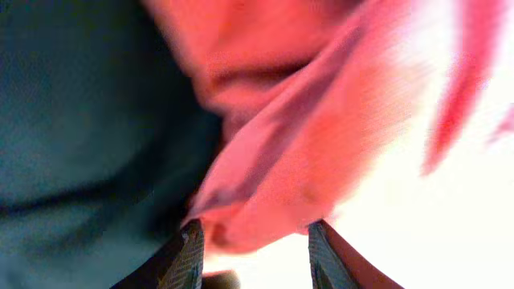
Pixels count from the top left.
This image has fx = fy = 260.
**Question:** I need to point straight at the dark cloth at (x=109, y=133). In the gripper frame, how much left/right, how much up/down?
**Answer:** 0.057 m to the left / 0.032 m up

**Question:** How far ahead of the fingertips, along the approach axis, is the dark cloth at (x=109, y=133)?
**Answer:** 0.022 m

